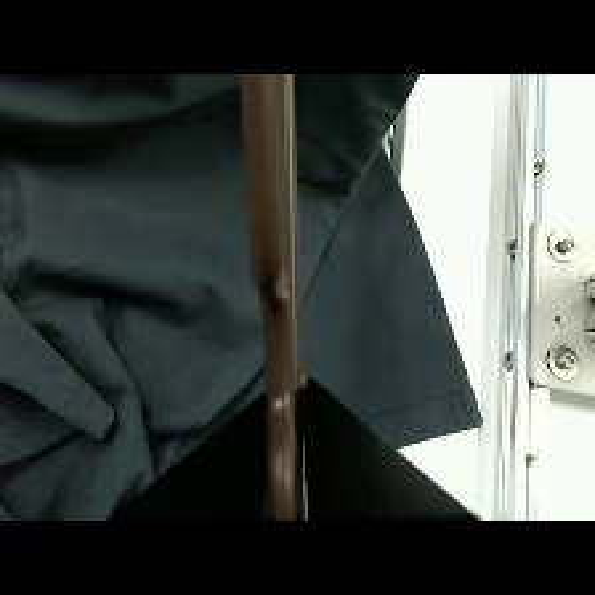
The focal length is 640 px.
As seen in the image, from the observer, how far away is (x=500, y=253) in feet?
1.23

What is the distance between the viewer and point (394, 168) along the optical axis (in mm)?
371

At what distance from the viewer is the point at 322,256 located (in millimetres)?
343

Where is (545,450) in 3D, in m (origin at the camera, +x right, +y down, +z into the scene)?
(0.144, 0.077, 0.343)

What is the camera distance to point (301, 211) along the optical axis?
13.48 inches

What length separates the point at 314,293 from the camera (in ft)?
1.10

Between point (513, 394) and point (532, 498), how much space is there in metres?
0.05

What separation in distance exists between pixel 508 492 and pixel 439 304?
10.5 centimetres

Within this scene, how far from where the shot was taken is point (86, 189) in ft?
1.01

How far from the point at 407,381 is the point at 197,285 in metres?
0.12

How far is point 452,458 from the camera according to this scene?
1.093 feet

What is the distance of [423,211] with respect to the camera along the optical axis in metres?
0.37

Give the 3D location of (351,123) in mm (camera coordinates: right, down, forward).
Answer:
(34, -85, 294)

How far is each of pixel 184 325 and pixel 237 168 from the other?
0.09m

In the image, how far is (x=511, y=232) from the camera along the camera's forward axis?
0.38 m

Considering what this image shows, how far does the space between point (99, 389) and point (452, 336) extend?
0.19 m

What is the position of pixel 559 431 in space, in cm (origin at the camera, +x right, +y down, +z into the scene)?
(15.6, 6.9, 35.3)

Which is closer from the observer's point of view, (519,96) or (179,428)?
(179,428)

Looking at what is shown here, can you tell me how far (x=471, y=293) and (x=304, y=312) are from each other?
10.1cm
